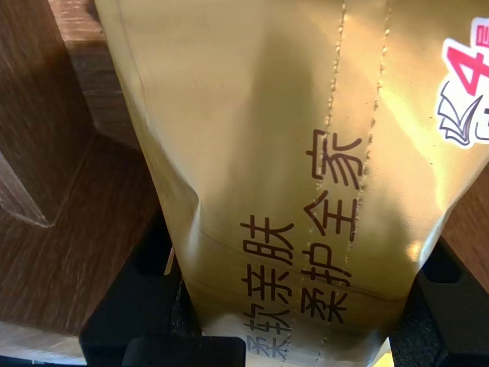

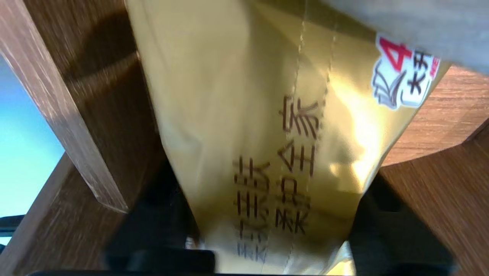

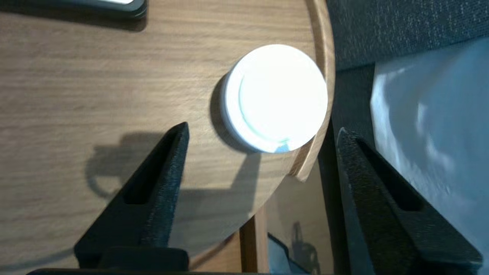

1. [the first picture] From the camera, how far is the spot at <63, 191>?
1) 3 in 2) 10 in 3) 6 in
3)
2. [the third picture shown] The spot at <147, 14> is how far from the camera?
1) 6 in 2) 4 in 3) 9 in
3)
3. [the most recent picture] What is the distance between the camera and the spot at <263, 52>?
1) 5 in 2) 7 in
2)
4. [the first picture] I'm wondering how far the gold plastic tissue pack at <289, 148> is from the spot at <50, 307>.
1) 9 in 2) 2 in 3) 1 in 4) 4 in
4)
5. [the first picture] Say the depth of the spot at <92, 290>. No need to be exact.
5 in
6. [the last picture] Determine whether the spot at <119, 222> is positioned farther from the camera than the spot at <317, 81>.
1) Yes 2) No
2)
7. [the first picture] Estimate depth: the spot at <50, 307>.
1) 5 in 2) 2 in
1)
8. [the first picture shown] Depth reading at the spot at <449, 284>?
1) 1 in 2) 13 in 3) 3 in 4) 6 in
3)
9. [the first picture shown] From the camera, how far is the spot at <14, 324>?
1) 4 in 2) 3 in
1)
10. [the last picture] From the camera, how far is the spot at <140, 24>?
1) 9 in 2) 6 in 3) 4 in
1)
